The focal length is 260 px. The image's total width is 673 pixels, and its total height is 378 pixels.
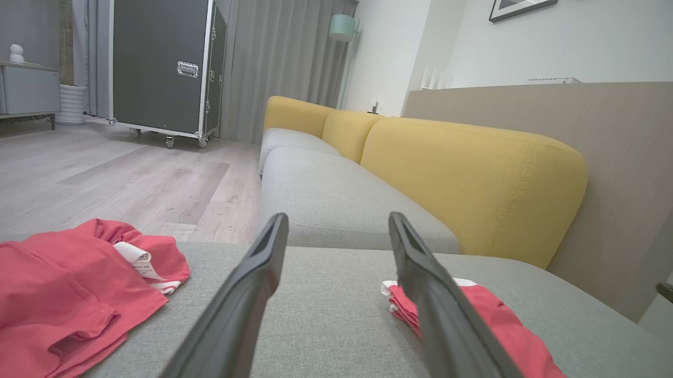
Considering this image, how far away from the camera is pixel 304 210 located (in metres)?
0.664

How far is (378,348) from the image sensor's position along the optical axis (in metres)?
0.252

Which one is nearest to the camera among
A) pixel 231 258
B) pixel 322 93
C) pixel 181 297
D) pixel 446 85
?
pixel 181 297

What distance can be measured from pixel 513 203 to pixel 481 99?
2.460 ft

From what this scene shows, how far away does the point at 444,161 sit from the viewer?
95.1 centimetres

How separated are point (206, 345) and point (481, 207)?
2.797 feet

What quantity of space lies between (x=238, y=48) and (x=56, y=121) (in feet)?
6.375

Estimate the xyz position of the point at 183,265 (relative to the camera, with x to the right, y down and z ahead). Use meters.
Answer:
(-0.179, 0.076, 0.296)

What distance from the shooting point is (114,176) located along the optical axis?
142.6 cm

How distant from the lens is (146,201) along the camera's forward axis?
4.060 ft

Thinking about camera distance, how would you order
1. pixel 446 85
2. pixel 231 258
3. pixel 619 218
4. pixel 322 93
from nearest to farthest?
pixel 231 258 < pixel 619 218 < pixel 446 85 < pixel 322 93

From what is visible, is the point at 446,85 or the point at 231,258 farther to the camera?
the point at 446,85

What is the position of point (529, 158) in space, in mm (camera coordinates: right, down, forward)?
(525, -117, 689)

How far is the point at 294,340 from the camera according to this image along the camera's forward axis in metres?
0.240

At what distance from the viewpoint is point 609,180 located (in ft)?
2.347

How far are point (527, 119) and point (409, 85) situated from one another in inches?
40.27

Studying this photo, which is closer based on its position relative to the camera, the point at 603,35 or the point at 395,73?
the point at 603,35

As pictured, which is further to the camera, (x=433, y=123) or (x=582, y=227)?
(x=433, y=123)

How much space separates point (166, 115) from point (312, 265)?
2.400 m

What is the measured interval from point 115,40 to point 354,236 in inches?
98.54

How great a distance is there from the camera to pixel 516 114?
3.417 ft

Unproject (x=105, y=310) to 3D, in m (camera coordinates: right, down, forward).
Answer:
(-0.197, 0.093, 0.210)

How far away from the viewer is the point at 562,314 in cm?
39.4
